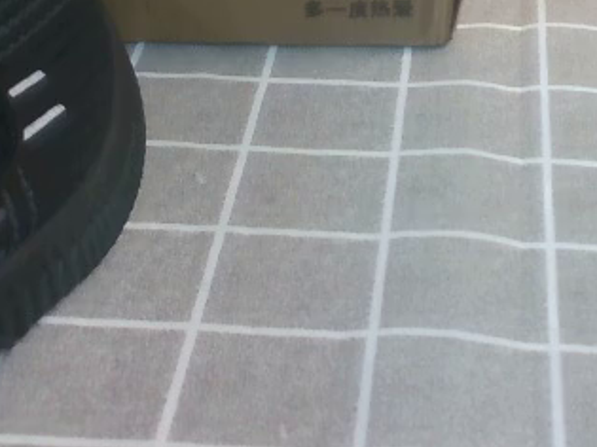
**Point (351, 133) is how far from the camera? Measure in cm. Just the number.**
36.8

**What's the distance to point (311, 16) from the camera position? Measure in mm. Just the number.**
396

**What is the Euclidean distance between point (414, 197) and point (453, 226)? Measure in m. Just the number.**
0.017

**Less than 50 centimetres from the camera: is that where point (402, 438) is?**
Yes.

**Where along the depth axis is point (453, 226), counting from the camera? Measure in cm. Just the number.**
33.2

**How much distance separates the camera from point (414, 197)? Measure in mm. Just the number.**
343

